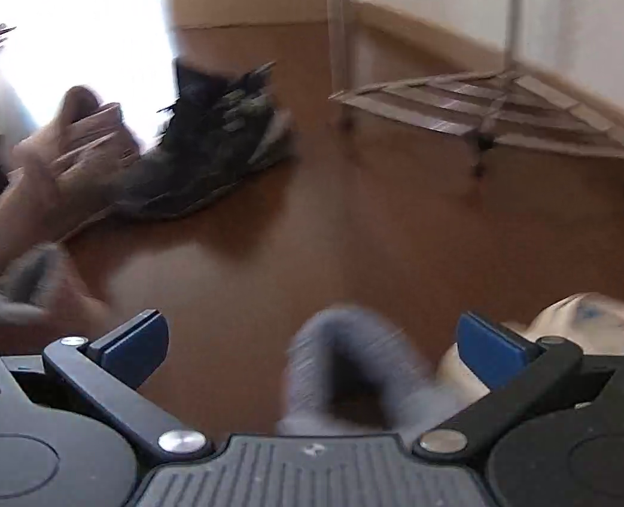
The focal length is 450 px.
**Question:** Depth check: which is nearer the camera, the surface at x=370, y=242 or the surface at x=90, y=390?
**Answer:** The closer one is the surface at x=90, y=390.

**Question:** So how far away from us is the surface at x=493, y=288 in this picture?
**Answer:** Close to 0.419 m.

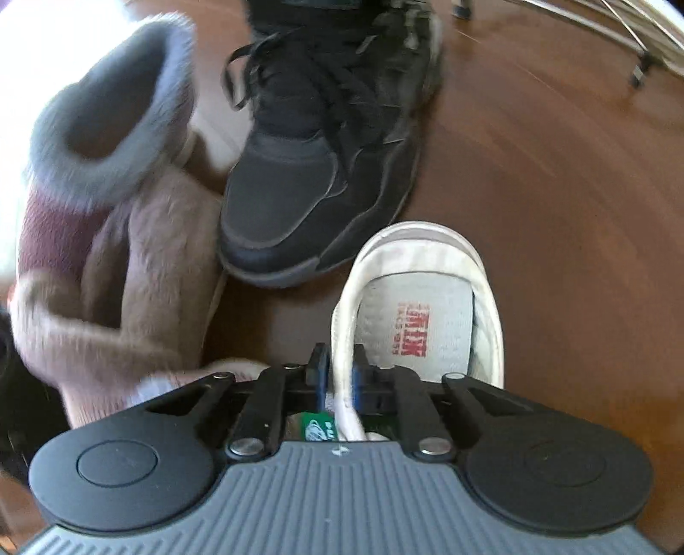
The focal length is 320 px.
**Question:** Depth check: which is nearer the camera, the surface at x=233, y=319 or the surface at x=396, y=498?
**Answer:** The closer one is the surface at x=396, y=498.

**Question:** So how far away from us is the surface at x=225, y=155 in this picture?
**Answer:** Close to 0.262 m.

